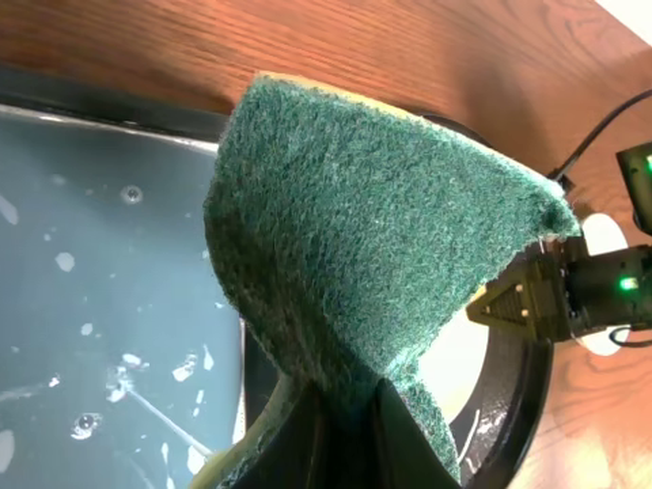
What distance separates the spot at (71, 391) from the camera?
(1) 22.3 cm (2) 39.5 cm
1
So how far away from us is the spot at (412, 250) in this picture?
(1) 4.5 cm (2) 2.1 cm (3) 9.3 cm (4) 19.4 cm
3
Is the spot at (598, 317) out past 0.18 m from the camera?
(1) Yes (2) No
1
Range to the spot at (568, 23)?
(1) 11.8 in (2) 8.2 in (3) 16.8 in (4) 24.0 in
4
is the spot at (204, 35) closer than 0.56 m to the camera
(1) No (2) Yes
2
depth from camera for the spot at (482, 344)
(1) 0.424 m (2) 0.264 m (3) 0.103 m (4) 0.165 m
1
